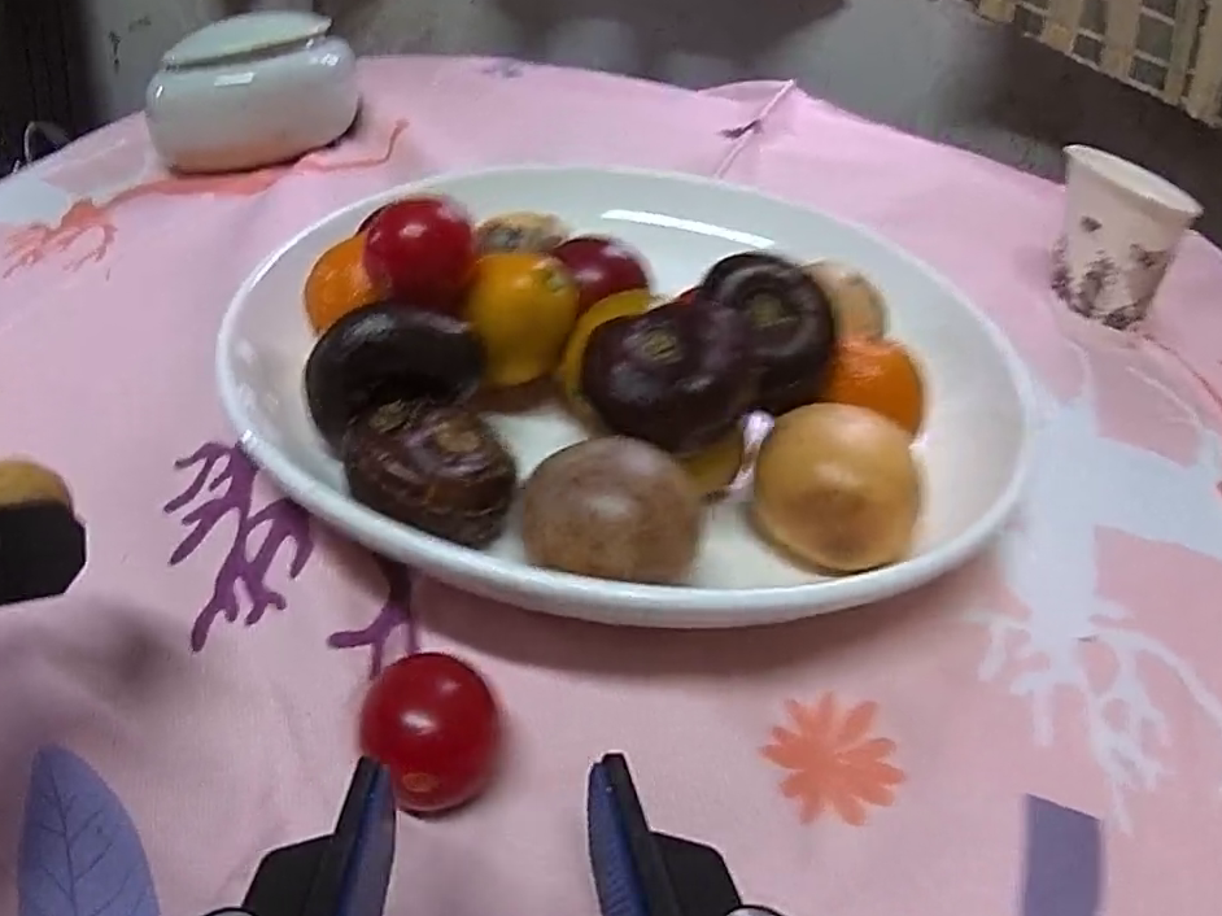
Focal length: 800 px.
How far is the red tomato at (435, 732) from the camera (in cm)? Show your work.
Real size ≈ 3.0 cm
Opposite edges: (388, 667), (479, 793)
Apparent size = sqrt((479 - 388)^2 + (793 - 667)^2) = 155 px
Depth = focal length * real size / apparent size = 800 * 3.0 / 155 = 15.5 cm
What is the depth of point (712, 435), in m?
0.172
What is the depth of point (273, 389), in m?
0.221
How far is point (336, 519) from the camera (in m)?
0.164
